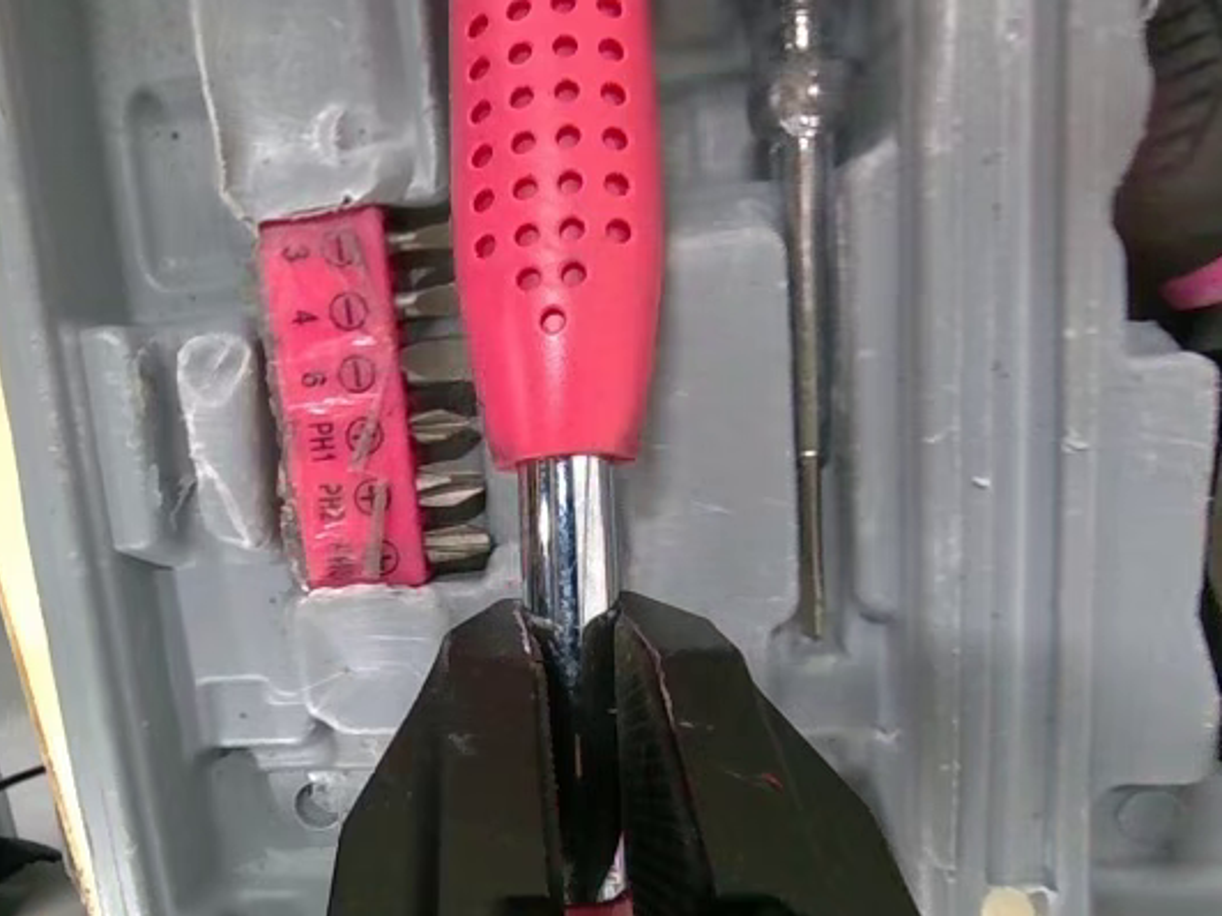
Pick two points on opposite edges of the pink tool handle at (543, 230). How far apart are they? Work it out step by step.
Actual size ≈ 2.1 cm
Endpoints: (456, 234), (661, 226)
Size in the image = √((661 - 456)² + (234 - 226)²) = 205 px
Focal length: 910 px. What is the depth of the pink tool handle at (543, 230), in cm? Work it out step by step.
Depth = focal length × actual size / size in the image = 910 × 2.1 / 205 = 9.3 cm
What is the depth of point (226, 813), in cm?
13.5
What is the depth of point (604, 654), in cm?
9.6
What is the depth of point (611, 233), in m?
0.093
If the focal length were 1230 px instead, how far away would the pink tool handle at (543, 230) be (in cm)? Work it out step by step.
Depth = focal length × actual size / size in the image = 1230 × 2.1 / 205 = 12.6 cm
